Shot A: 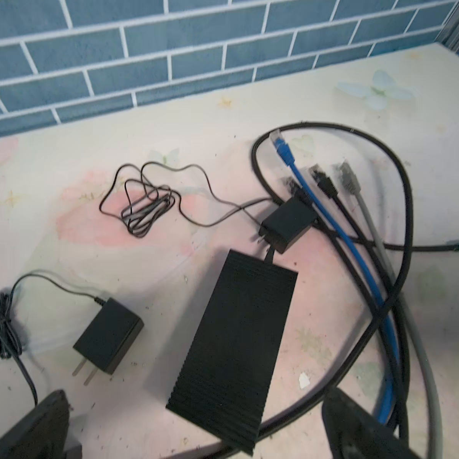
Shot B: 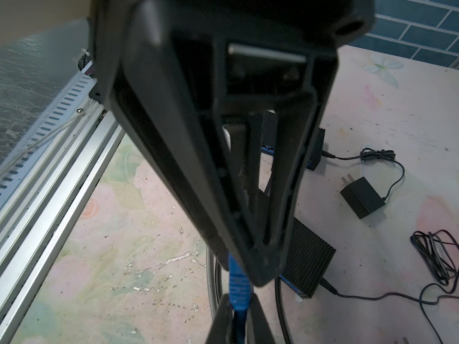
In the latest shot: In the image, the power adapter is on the right.
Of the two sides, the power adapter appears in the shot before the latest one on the left.
